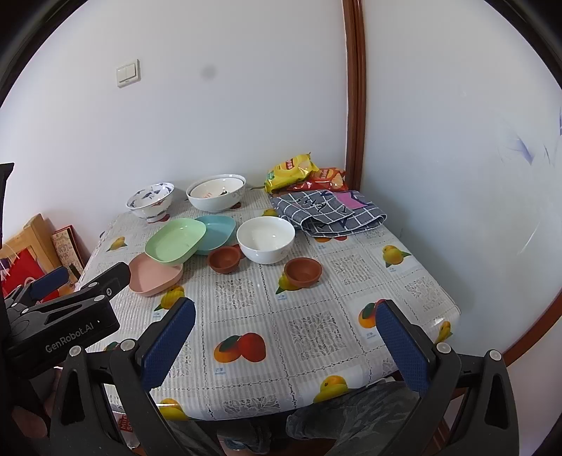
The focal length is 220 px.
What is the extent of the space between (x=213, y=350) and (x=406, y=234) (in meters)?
0.635

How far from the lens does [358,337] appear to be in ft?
1.023

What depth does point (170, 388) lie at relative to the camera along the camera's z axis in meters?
0.235

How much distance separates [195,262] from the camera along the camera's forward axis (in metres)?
0.464

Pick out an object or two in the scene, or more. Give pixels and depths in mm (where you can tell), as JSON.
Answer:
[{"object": "green plate", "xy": [175, 240], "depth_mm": 474}, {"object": "plain white bowl", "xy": [265, 239], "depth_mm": 490}, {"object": "pink plate", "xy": [153, 275], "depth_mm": 419}, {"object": "checked grey cloth", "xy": [330, 212], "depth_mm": 567}, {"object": "blue plate", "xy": [216, 228], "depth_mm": 553}, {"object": "blue-patterned bowl", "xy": [151, 199]}]

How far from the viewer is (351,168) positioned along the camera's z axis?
821mm

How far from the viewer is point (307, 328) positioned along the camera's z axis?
333 mm

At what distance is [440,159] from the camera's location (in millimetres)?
425

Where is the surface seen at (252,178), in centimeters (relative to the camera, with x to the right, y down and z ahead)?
(-12.2, -22.9, 78.1)

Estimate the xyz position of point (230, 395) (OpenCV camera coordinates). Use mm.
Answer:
(-77, 220, 240)

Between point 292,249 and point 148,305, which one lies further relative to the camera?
point 292,249

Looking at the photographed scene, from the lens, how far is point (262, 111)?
2.134 feet

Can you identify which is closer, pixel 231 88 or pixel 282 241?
pixel 282 241

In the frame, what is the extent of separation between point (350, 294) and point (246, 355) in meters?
0.213

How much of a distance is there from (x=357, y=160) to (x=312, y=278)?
59.7 centimetres

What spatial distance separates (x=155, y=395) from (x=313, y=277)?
352 millimetres

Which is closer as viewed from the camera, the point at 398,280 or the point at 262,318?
the point at 262,318

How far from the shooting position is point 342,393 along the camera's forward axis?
260 mm
